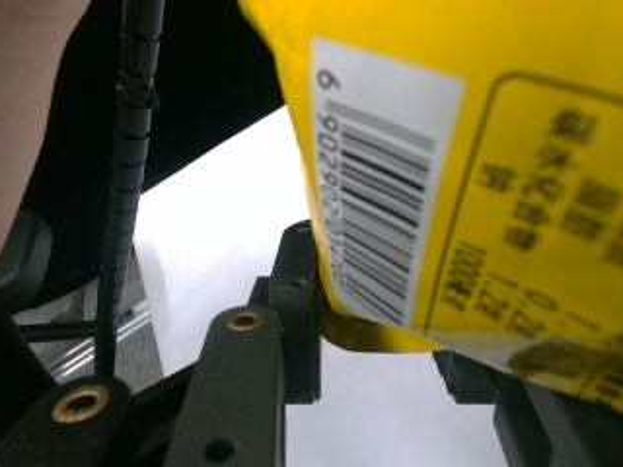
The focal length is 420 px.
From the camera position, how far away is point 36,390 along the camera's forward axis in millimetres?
318

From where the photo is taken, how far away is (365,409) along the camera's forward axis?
7.81 inches

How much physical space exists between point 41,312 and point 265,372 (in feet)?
5.01

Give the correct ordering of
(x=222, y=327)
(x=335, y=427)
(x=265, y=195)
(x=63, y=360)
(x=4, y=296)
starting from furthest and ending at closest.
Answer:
1. (x=63, y=360)
2. (x=265, y=195)
3. (x=4, y=296)
4. (x=335, y=427)
5. (x=222, y=327)

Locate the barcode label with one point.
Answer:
(374,185)

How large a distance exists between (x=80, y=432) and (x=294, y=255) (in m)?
0.05

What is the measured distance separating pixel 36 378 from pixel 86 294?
3.754 ft

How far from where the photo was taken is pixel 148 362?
3.726 ft

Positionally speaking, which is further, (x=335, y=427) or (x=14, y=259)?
(x=14, y=259)

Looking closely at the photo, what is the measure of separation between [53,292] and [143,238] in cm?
108.7

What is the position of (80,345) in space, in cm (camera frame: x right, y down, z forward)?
(-66.7, 32.5, 126.1)

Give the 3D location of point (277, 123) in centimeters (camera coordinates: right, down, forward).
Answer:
(-3.0, -10.0, 38.8)

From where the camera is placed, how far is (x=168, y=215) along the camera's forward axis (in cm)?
36.6

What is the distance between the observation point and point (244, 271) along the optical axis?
289 mm

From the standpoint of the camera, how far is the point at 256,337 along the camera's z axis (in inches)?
2.86

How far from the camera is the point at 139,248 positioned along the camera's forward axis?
35.2 cm

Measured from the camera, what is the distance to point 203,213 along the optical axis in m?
0.35
